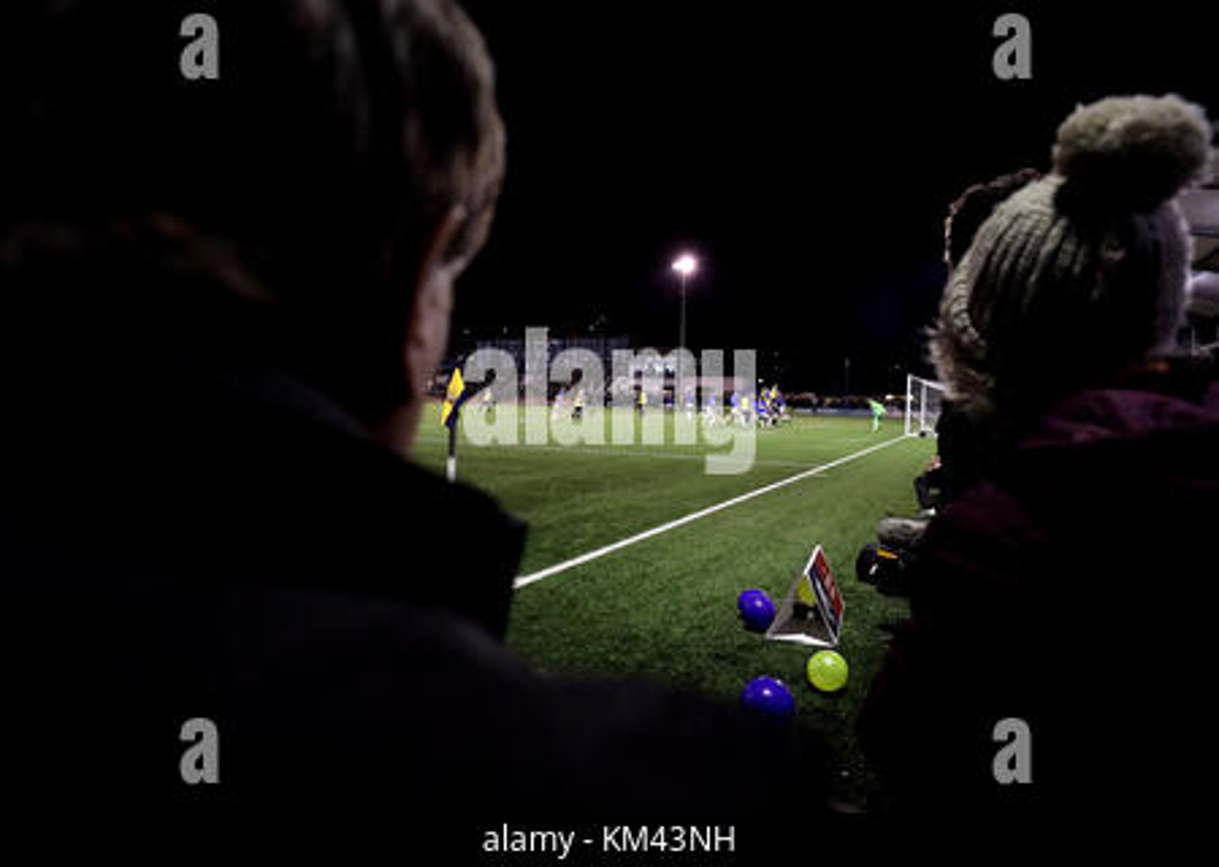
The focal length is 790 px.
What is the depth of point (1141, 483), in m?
0.649
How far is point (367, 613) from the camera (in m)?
0.527
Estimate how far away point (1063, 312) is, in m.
0.736
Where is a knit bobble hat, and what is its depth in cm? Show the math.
Location: (1076, 261)
Edges: (971, 410), (1190, 104)
Span in pixels = sqrt((1190 - 971)^2 + (410 - 104)^2) = 376 px
True span: about 35.0 cm
Distance = focal length * true span / span in pixels = 790 * 35.0 / 376 = 73.5 cm
